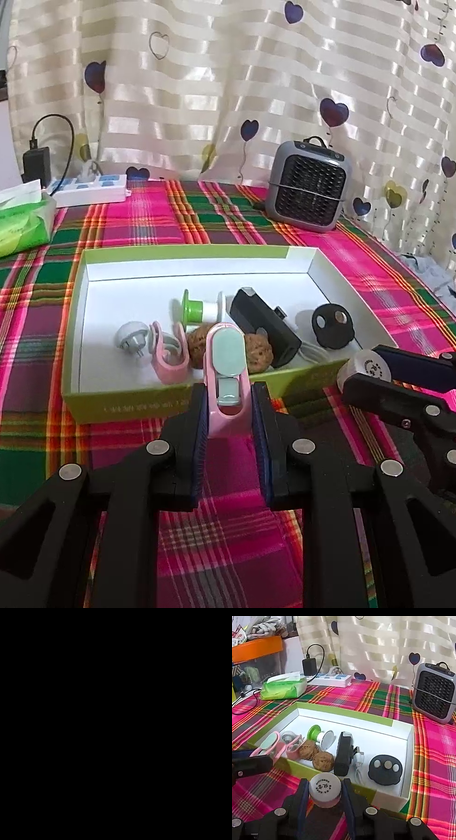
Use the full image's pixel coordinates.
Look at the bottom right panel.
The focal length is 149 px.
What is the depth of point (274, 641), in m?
0.492
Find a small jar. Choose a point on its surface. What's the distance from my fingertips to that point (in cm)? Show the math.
Where the fingertips would meet: pixel (325, 786), depth ≈ 12.9 cm
Small jar: pixel (324, 789), depth ≈ 11.6 cm
Ahead = object depth − fingertip depth = 11.6 − 12.9 = -1.3 cm
Right of the fingertips ≈ 0.0 cm
Down from the fingertips ≈ -0.1 cm
Total distance = √(ahead² + right² + down²) = √((-1.3)² + 0.0² + (-0.1)²) = 1.3 cm
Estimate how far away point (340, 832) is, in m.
0.146
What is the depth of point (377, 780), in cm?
18.2
